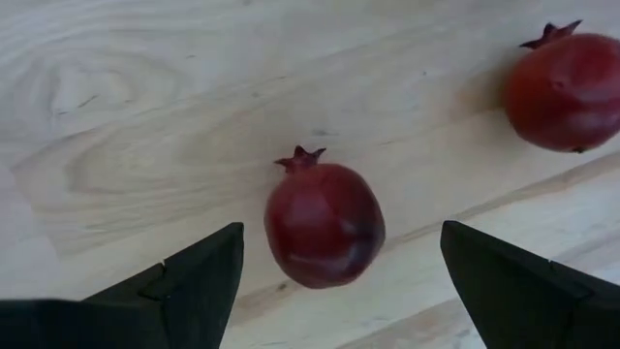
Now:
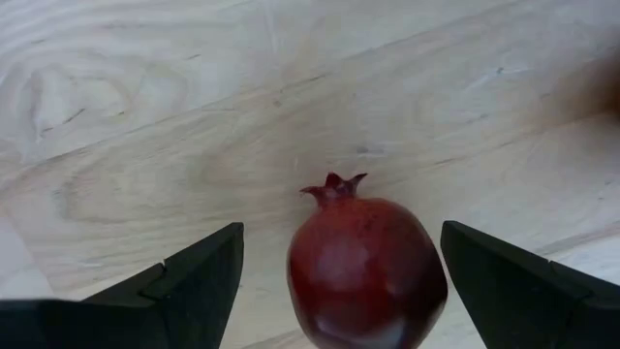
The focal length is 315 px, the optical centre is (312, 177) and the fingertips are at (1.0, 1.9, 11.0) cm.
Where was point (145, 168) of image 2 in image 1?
[145, 146]
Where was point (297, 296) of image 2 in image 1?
[274, 236]
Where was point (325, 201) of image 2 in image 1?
[293, 168]
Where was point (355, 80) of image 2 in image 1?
[317, 78]
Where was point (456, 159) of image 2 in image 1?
[394, 141]
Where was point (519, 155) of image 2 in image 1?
[440, 139]
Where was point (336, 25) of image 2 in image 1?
[302, 35]
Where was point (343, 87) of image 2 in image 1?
[308, 83]
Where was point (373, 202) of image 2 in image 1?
[331, 166]
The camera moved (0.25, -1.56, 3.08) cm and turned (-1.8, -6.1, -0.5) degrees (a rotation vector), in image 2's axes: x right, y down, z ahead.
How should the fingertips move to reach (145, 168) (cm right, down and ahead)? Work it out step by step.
Match in image 1: (145, 146)
Lens distortion: small
With the camera's turn undone = (145, 146) rotated by (1.8, 6.1, 0.5) degrees = (186, 136)
Disparity in x = 186 − 145 = 41 px
Pixels from centre = 186 − 312 = -126 px
Depth = (focal length × move right − pixels from centre × move ahead) ÷ disparity = (315 × 0.25 − (-126) × 3.08) ÷ 41 = (78.75 − (-388.08)) ÷ 41 = 466.83 ÷ 41 = 11.4 cm
Right of the camera = (x − centre x) × depth ÷ focal length = (145 − 312) × 11.4 ÷ 315 = -6.0 cm
Down from the camera = (y − centre y) × depth ÷ focal length = (168 − 177) × 11.4 ÷ 315 = -0.3 cm
Offset = (right, down, depth) − fingertips = (-6.0, -0.3, 11.4) − (1.0, 1.9, 11.0) = (-7.0, -2.2, 0.4) cm
Would the fingertips close on that exact spot? no
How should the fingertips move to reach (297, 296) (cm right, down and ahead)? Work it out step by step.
Match in image 1: (274, 236)
Lens distortion: small
With the camera's turn undone = (274, 236) rotated by (1.8, 6.1, 0.5) degrees = (307, 225)
Disparity in y = 225 − 296 = -71 px
Pixels from centre = 225 − 177 = 48 px
Depth = (focal length × move down − pixels from centre × move ahead) ÷ disparity = (315 × (-1.56) − 48 × 3.08) ÷ (-71) = (-491.4 − 147.84) ÷ (-71) = -639.24 ÷ (-71) = 9.0 cm
Right of the camera = (x − centre x) × depth ÷ focal length = (297 − 312) × 9.0 ÷ 315 = -0.4 cm
Down from the camera = (y − centre y) × depth ÷ focal length = (296 − 177) × 9.0 ÷ 315 = 3.4 cm
Offset = (right, down, depth) − fingertips = (-0.4, 3.4, 9.0) − (1.0, 1.9, 11.0) = (-1.4, 1.5, -2.0) cm
Would the fingertips close on that exact spot? yes
